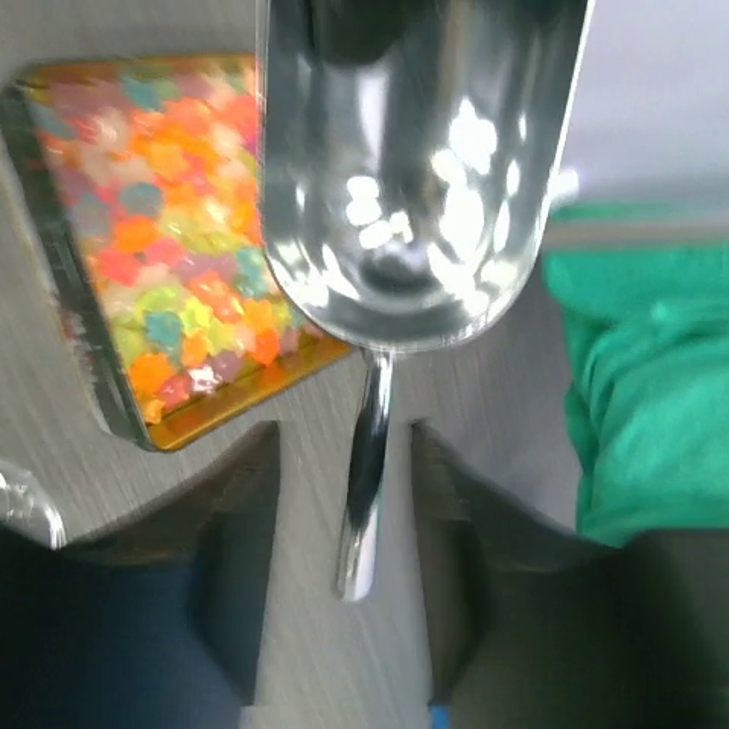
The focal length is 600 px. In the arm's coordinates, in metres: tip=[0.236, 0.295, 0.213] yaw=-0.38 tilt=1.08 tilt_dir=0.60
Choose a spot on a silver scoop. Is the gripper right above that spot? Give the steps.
Silver scoop: at (411, 162)
Going straight down, the gripper lands at: (344, 435)
Gap right in the picture ≈ -0.012 m, after correcting for the viewing angle (in raw pixels, the point is right of the landing spot)
Gap up in the picture ≈ 0.059 m
Picture right, in the arm's axes = (cos(yaw), sin(yaw)) = (cos(-0.38), sin(-0.38)) = (0.929, -0.371)
Picture up, in the arm's axes = (-sin(yaw), cos(yaw)) = (0.371, 0.929)
Move = gap right × picture right + gap up × picture up = -0.012 × (0.929, -0.371) + 0.059 × (0.371, 0.929) = (0.011, 0.059) m
New position = tip + move = (0.236, 0.295) + (0.011, 0.059) = (0.247, 0.354) m
Distance to move = √(0.011² + 0.059²) = 0.060 m
Lined up (within 0.02 m)? 0.060 ≥ 0.02, so no
